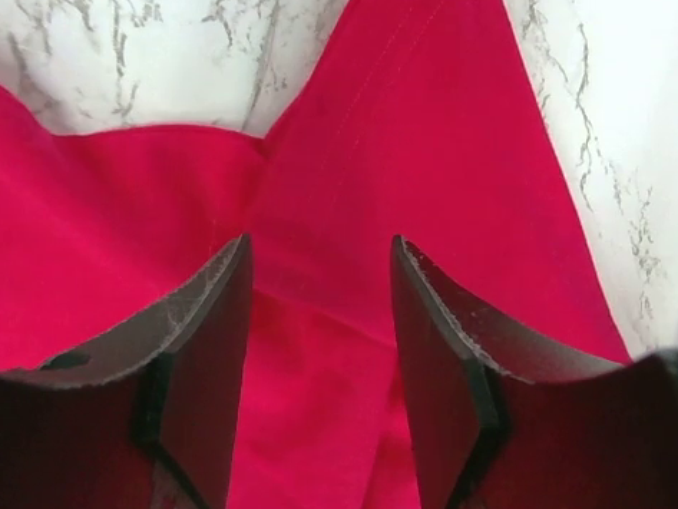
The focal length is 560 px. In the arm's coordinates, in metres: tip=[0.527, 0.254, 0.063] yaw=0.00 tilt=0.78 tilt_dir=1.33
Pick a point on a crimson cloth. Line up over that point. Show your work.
Crimson cloth: pixel (22, 237)
Going straight down, the gripper lands at: (295, 227)
Gap right in the picture ≈ -0.082 m
Gap up in the picture ≈ 0.001 m
Picture right, in the arm's axes = (cos(yaw), sin(yaw)) = (cos(0.00), sin(0.00)) = (1.000, 0.000)
Picture up, in the arm's axes = (-sin(yaw), cos(yaw)) = (0.000, 1.000)
Move = gap right × picture right + gap up × picture up = -0.082 × (1.000, 0.000) + 0.001 × (0.000, 1.000) = (-0.082, 0.001) m
Target = tip + move = (0.527, 0.254) + (-0.082, 0.001) = (0.445, 0.255) m
Length of the move = √((-0.082)² + 0.001²) = 0.082 m
Lined up to begin with (within 0.02 m)? 0.082 ≥ 0.02, so no
